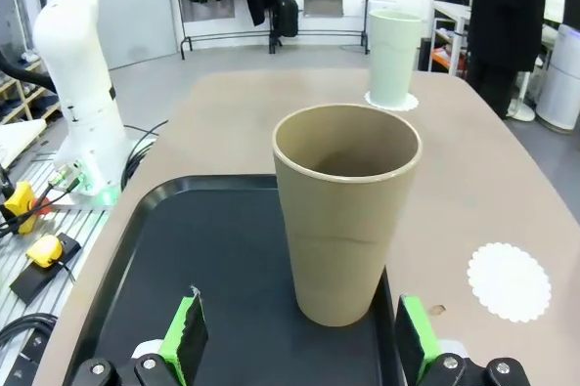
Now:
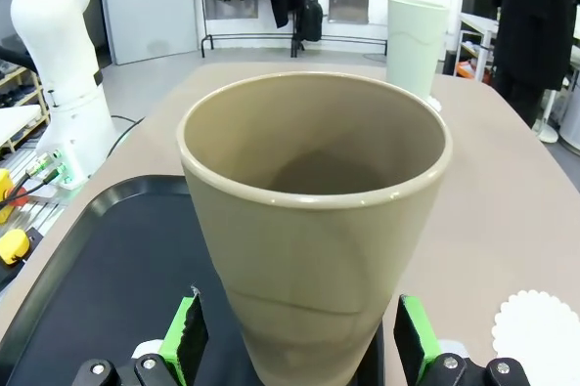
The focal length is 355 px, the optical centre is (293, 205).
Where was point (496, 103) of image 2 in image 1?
[466, 94]
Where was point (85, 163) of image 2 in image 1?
[105, 171]
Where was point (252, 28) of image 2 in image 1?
[230, 28]
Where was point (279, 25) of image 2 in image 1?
[256, 23]
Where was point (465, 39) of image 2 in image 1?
[439, 26]
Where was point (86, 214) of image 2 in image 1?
[137, 212]
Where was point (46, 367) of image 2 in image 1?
[129, 335]
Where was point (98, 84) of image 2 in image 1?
[113, 98]
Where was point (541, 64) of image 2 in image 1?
[513, 49]
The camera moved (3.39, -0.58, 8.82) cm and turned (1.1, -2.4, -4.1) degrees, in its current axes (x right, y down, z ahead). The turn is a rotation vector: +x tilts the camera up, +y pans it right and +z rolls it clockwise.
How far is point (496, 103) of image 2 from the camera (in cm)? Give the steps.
Match in image 1: (466, 94)
Lens distortion: too large to triangulate
Estimated depth: about 53.6 cm
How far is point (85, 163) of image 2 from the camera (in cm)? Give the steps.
Match in image 1: (105, 171)
Lens distortion: too large to triangulate
Estimated depth: about 55.6 cm
